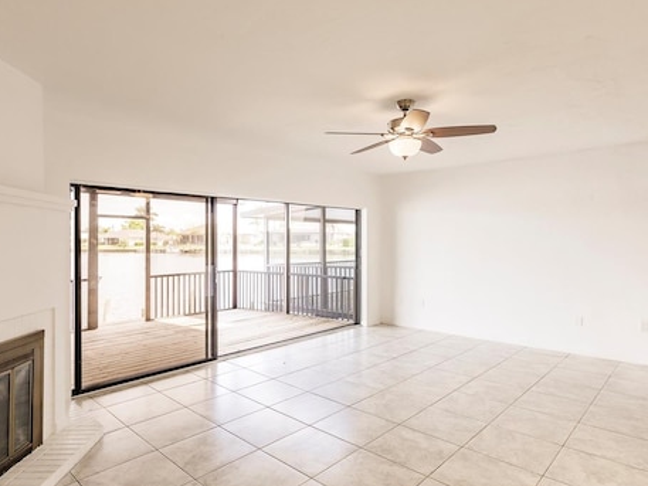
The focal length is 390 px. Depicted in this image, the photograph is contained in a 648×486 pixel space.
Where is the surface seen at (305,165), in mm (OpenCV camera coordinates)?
(-285, -1143, 5749)

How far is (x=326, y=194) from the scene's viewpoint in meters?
6.16

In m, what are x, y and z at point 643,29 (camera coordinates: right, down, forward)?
(1.79, -1.21, 2.29)

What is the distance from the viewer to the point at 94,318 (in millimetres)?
4382

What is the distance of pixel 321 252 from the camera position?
25.2 feet

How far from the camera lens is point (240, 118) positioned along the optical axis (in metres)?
3.79

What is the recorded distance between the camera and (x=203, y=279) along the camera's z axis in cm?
490

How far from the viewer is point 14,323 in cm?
255

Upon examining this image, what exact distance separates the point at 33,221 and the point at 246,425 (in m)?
2.26

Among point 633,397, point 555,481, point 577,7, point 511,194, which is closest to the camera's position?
point 577,7

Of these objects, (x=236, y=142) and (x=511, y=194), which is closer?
(x=236, y=142)

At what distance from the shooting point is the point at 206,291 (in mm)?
4820

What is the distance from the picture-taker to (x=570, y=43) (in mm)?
2438

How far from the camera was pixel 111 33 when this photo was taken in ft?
7.28

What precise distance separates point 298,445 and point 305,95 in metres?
2.74

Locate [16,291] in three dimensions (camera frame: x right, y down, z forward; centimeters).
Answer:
(-208, 33, 257)

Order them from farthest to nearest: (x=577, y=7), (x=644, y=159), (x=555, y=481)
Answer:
(x=644, y=159) → (x=555, y=481) → (x=577, y=7)

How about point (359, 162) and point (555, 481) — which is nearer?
point (555, 481)

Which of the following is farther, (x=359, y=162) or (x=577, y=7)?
(x=359, y=162)

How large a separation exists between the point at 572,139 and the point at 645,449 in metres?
3.27

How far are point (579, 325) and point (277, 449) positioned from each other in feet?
14.8

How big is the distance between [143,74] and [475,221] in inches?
198

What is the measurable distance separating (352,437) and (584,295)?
3995 mm
